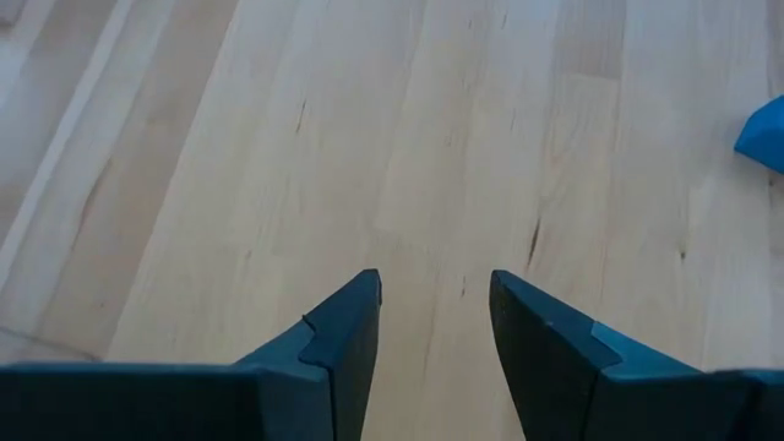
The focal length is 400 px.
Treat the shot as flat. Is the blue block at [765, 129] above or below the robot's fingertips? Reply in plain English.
In the shot, the blue block at [765, 129] is above the robot's fingertips.
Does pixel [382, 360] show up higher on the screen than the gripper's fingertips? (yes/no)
No.
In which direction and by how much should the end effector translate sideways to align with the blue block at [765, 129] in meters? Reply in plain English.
To line the gripper up with the blue block at [765, 129], it needs to move 0.211 meters right.
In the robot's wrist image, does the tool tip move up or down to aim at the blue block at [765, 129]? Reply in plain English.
For the fingers to point right at the blue block at [765, 129], the wrist-cam view says move up.
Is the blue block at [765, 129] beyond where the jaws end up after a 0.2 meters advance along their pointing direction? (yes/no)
No.
